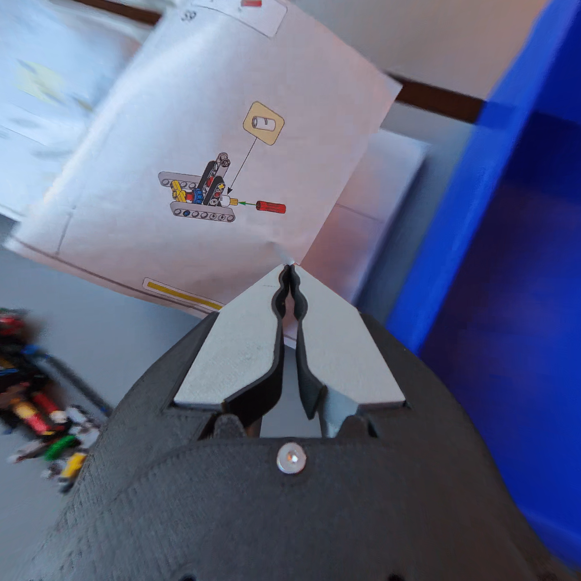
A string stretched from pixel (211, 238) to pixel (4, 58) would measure 33.3 centimetres.
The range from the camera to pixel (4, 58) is 24.9 centimetres.
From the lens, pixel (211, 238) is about 14.9 centimetres away.
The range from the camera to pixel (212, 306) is 15.7 centimetres.
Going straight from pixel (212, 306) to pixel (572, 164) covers 28.5 centimetres.
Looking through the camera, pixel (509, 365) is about 18.9 centimetres away.
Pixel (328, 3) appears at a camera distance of 21.3 centimetres.
